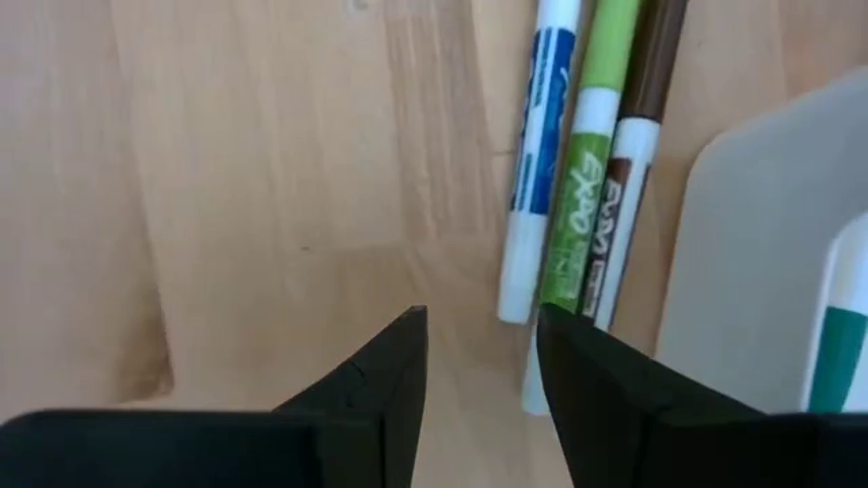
Query: To get my fingers lined up with the blue marker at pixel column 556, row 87, which way and how far do I move sideways? Reply in plain English.
Result: Approximately 2.1 centimeters right.
Query: How far is it, along the gripper's heading, from the fingertips to the blue marker? Reply in plain English.
Result: About 2.6 centimeters along the axis.
Query: Given the wrist camera frame, should the end effector be moved up or down to point directly at the blue marker? Reply in plain English.
Result: Direction: up.
